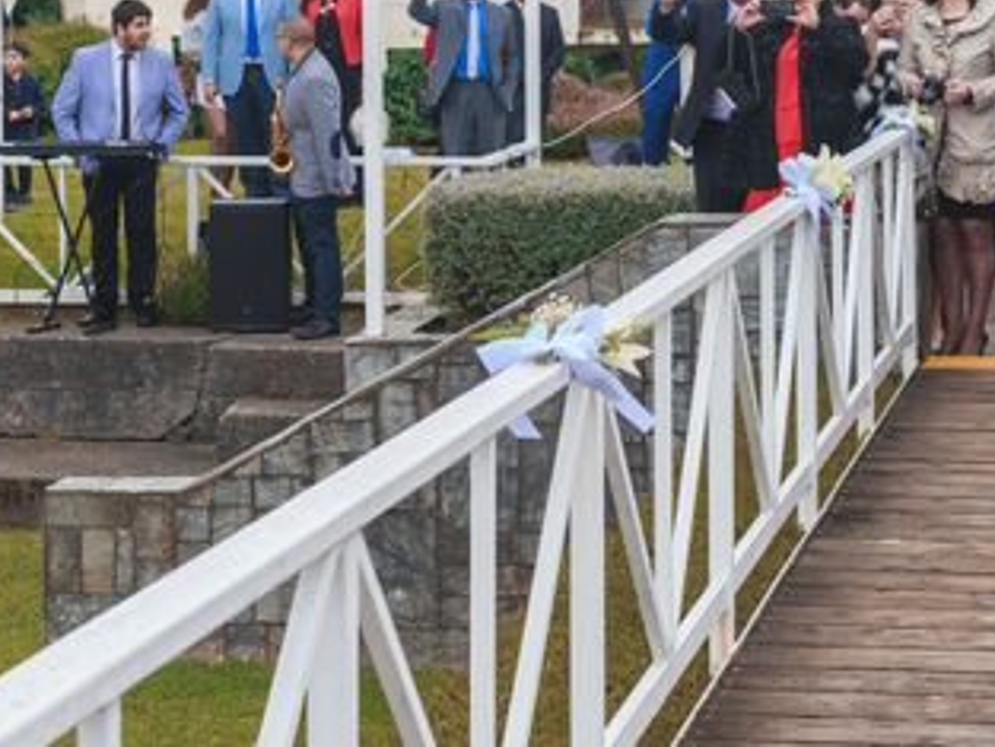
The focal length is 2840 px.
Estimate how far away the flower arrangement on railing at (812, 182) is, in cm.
876.6
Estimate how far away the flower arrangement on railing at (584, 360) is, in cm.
559.8
